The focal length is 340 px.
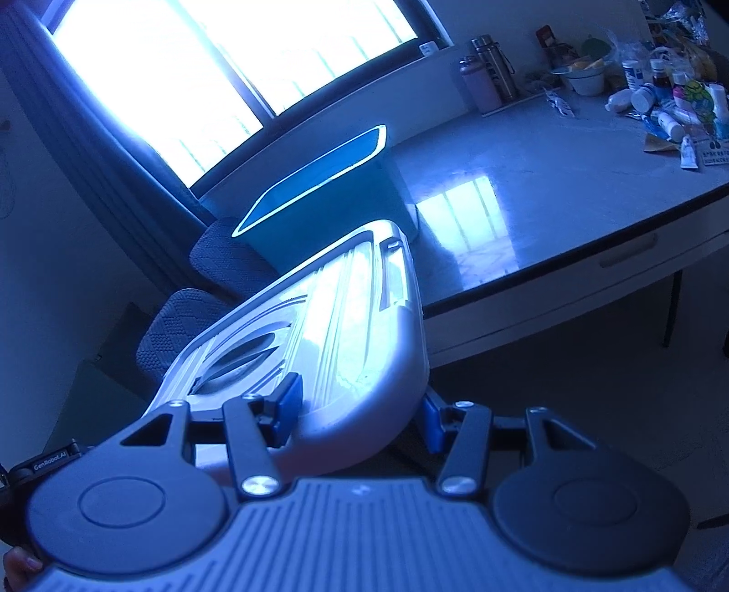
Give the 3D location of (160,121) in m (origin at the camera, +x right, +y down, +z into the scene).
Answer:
(-0.885, -0.822, 1.162)

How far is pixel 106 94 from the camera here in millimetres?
1010

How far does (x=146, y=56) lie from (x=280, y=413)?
1632 millimetres

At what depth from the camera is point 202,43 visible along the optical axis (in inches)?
35.36

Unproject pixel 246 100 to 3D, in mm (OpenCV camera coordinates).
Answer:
(-426, -783, 1073)

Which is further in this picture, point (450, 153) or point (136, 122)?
point (136, 122)

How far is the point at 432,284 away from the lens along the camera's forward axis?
0.46 metres

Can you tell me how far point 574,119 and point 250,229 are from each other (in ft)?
2.42

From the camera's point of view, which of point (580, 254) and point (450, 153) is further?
point (450, 153)

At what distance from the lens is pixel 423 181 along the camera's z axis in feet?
2.41

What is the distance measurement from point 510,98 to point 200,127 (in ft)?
4.01

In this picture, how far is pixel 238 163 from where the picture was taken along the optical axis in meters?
1.26

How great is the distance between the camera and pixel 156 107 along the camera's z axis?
1.11 meters

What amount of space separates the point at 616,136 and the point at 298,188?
26.77 inches

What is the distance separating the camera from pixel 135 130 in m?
0.99

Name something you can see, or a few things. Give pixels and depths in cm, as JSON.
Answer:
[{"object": "bowl", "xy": [586, 78], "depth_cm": 56.5}, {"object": "grey table", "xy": [524, 201], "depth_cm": 47.4}]

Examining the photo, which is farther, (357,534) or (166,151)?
(166,151)

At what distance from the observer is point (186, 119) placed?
1.17 metres
